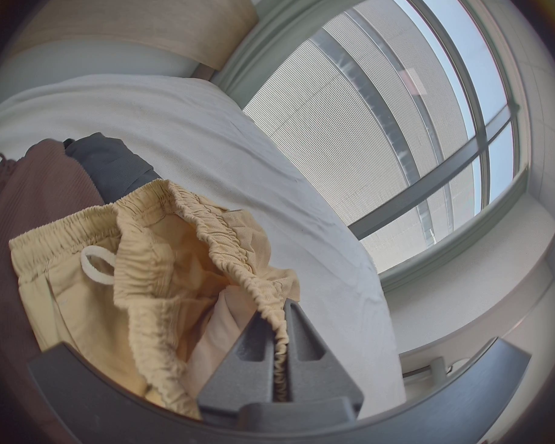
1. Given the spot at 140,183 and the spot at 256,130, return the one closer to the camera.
the spot at 140,183
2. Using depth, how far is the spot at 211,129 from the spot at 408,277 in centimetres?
221.6 cm
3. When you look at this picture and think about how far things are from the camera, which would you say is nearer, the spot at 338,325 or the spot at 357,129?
the spot at 338,325
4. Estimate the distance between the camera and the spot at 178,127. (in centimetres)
29.5 cm
